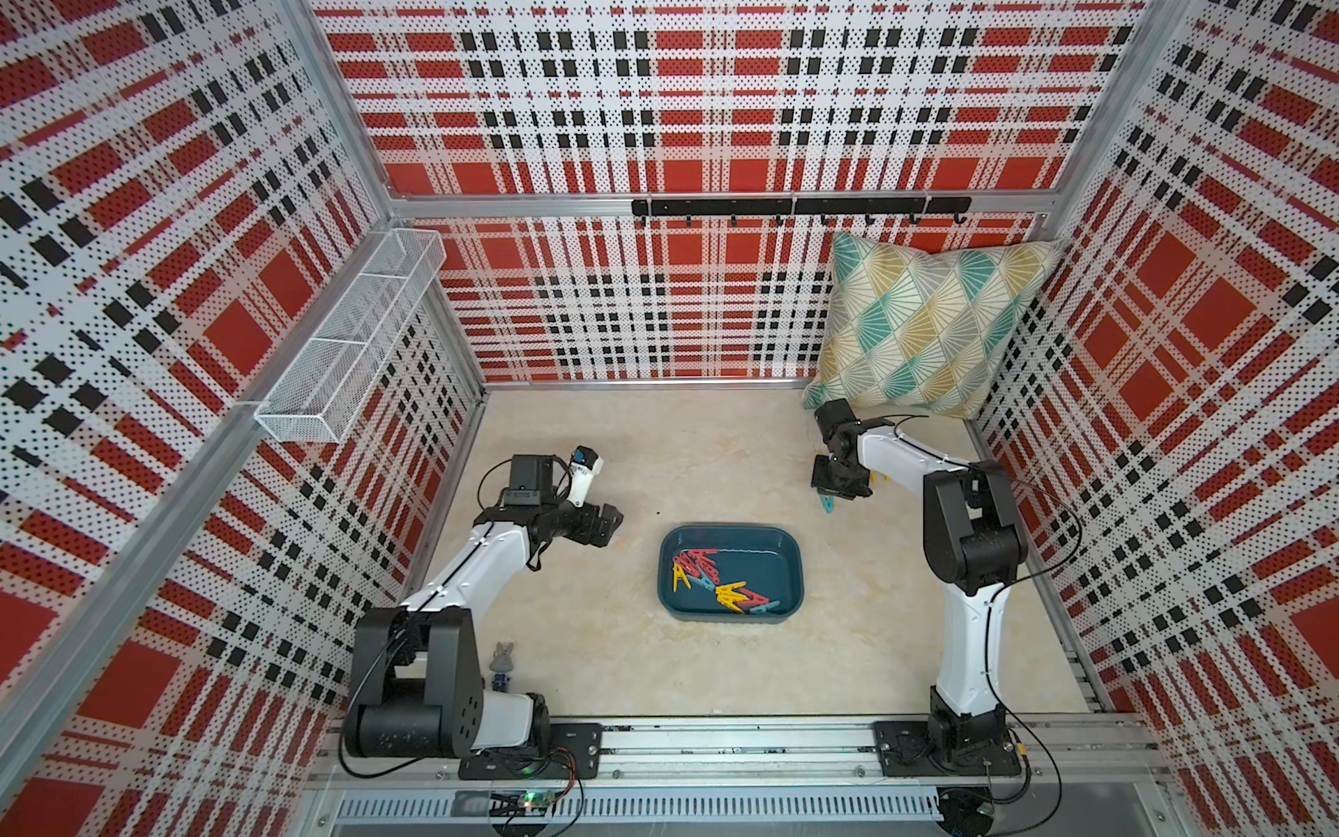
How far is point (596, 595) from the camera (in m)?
0.909
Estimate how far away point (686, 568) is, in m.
0.926
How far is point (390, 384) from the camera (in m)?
0.946
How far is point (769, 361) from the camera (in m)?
1.278
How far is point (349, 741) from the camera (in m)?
0.421
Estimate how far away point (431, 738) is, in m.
0.422
